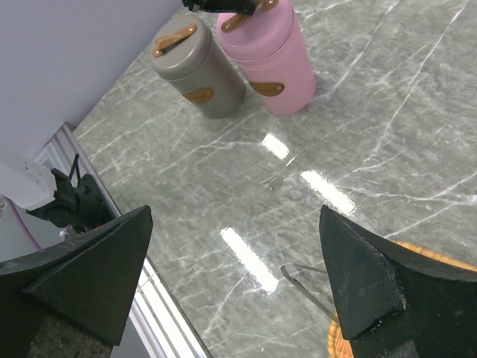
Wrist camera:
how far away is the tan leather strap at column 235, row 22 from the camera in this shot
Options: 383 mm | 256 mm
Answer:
383 mm
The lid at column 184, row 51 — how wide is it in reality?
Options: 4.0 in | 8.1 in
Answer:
4.0 in
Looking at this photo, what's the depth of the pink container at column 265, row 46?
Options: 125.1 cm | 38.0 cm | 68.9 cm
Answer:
38.0 cm
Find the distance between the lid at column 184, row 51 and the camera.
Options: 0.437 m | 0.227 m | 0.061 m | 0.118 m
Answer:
0.437 m
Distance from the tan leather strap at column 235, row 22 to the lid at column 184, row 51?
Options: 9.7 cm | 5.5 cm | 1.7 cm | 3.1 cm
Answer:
9.7 cm
